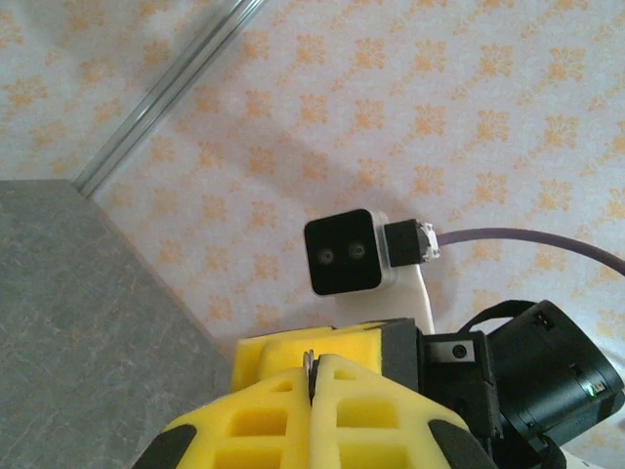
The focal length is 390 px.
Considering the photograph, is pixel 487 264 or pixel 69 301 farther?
pixel 487 264

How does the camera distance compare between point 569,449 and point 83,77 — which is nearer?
point 83,77

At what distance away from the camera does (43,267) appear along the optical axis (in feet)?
1.695

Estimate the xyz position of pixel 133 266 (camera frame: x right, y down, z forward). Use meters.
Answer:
(-0.301, 0.053, 0.660)

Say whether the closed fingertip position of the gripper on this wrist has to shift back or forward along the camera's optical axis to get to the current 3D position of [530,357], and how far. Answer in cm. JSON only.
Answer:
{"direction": "forward", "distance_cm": 11.2}

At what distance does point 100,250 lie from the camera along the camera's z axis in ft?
2.049

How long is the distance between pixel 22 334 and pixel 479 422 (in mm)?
488

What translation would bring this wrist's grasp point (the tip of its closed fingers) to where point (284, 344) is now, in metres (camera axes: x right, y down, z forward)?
(-0.008, -0.002, 0.020)

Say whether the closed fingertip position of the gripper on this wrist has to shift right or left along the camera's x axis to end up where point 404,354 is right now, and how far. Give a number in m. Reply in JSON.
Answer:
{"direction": "right", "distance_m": 0.033}

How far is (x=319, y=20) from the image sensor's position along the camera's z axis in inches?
24.00

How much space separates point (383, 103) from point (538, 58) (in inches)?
9.02

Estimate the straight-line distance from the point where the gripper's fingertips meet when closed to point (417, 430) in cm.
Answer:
3.8

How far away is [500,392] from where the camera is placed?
0.678 feet

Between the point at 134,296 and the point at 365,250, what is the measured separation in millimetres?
530

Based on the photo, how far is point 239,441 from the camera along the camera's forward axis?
5.9 centimetres

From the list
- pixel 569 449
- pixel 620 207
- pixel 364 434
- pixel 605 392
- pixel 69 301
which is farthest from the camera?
pixel 569 449

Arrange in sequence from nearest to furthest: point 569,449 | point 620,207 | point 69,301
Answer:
1. point 69,301
2. point 620,207
3. point 569,449

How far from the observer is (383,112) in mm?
613

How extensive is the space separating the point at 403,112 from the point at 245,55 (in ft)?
0.918

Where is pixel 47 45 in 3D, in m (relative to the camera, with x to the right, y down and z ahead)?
(-0.307, -0.224, 0.448)

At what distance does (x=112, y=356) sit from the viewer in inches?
19.98

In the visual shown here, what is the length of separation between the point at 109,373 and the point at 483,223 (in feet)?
1.905

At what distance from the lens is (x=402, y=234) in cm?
19.3

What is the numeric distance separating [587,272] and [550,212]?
10.9 centimetres

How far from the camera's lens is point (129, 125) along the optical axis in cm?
67.0

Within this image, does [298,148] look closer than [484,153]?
No

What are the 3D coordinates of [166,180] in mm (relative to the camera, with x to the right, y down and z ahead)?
(-259, -101, 703)
